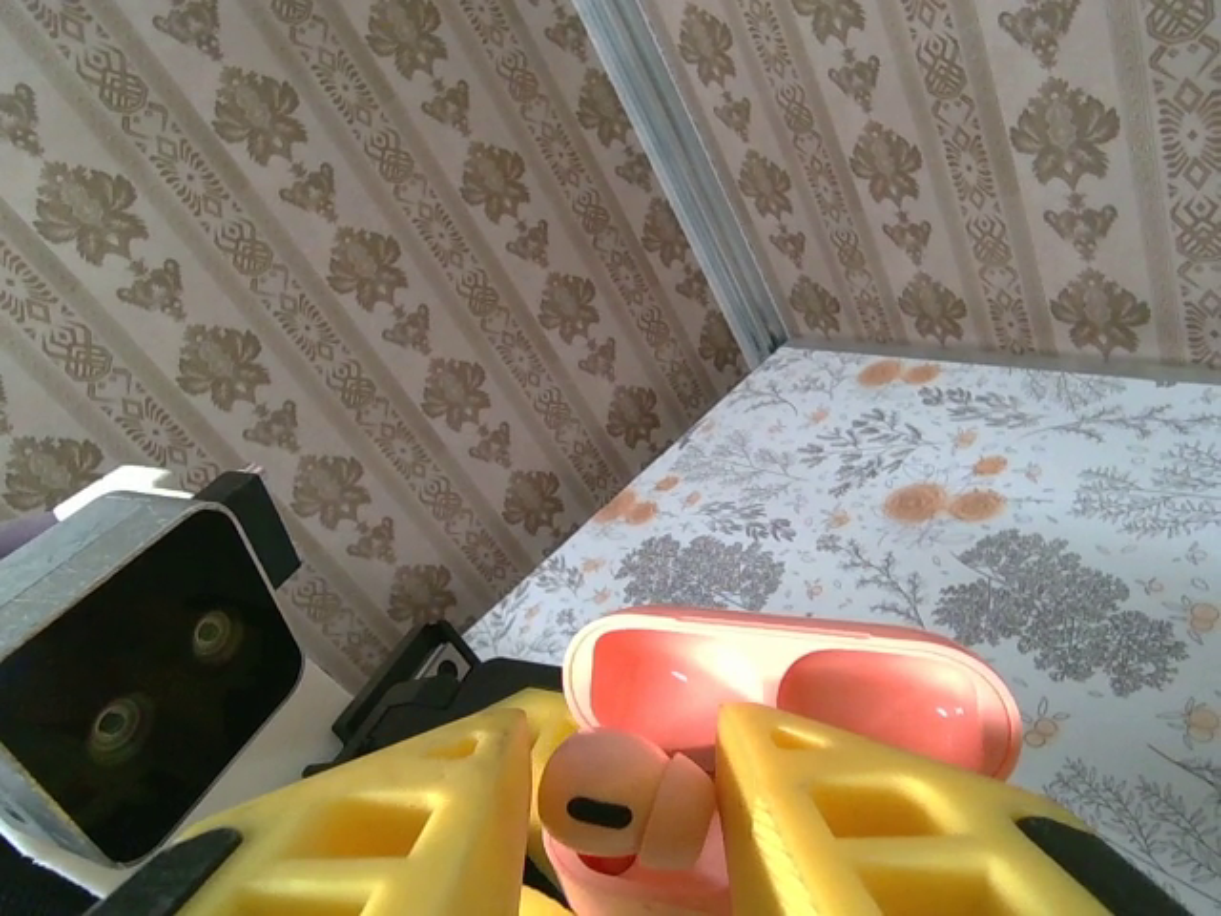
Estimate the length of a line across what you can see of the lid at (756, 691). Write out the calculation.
Real span ≈ 6.0 cm
Endpoints: (563, 675), (1019, 715)
Span in the image = √((1019 - 563)² + (715 - 675)²) = 458 px
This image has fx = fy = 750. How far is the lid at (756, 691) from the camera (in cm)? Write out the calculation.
Depth = focal length · real span / span in the image = 750 · 6.0 / 458 = 9.8 cm
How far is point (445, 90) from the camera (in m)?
0.640
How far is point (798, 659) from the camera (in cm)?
9.6
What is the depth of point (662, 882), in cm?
9.2
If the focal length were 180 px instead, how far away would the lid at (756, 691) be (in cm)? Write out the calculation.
Depth = focal length · real span / span in the image = 180 · 6.0 / 458 = 2.4 cm
